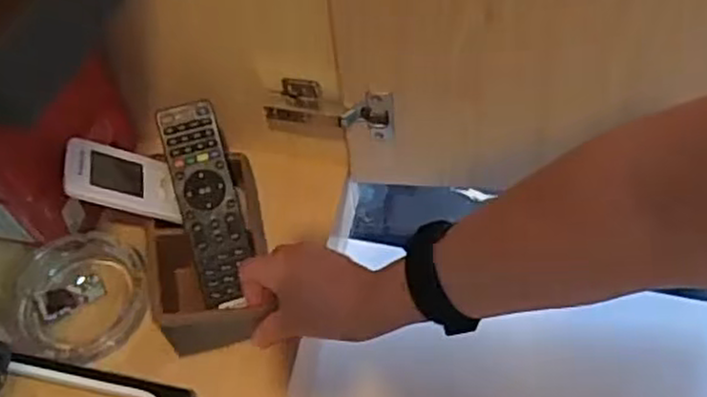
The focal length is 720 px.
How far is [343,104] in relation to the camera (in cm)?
59.2

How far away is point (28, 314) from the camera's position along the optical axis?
59.1cm

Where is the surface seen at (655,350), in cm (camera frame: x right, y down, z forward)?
(25.6, 12.7, 62.4)

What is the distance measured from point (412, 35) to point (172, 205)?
9.09 inches

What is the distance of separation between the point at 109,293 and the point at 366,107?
0.264 meters

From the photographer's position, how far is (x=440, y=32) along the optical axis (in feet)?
1.668

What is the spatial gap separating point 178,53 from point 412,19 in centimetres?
20.3

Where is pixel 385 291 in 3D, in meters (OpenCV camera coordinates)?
(0.022, 0.061, 0.487)

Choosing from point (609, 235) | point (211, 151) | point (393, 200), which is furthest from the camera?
point (393, 200)

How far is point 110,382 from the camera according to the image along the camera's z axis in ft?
1.755

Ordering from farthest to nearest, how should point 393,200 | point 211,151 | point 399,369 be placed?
point 393,200, point 399,369, point 211,151

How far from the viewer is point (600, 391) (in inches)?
24.44

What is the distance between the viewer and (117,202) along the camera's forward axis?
0.543 m

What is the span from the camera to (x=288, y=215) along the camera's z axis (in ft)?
2.184

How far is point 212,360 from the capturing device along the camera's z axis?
1.927 ft

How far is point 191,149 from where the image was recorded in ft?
1.855

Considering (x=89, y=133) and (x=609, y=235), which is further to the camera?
(x=89, y=133)

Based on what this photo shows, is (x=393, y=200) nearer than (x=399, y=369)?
No

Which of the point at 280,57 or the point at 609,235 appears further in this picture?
the point at 280,57

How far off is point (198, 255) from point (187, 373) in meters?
0.093

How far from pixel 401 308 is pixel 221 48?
25.7 cm

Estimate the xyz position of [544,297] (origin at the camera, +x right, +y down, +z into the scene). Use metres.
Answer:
(0.108, 0.055, 0.413)

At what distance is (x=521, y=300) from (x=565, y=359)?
0.243m
